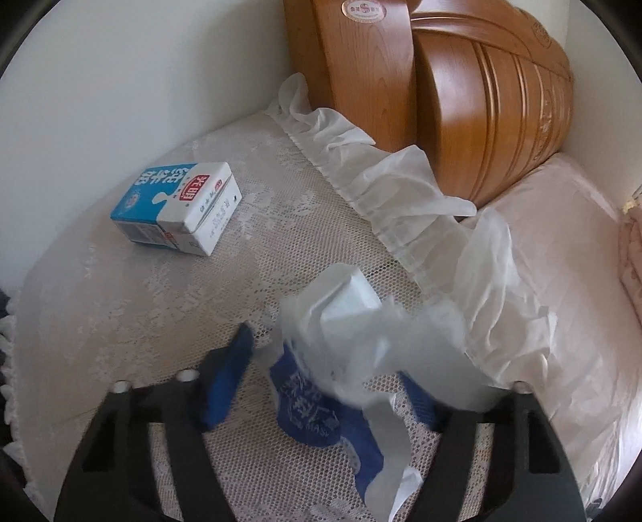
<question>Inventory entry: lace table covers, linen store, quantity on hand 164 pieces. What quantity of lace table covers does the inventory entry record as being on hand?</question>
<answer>The entry records 164 pieces on hand.</answer>
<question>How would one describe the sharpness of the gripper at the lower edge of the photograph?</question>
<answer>Slightly blurred.</answer>
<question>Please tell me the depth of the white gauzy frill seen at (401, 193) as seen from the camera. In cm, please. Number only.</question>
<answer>17</answer>
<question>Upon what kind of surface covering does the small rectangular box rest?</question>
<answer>A pale lace cloth.</answer>
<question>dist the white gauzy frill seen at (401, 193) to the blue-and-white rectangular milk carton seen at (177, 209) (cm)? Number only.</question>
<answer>16</answer>
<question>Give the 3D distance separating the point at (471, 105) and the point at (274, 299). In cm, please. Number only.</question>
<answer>40</answer>
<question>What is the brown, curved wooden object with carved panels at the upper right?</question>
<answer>It appears to be the headboard of a bed.</answer>
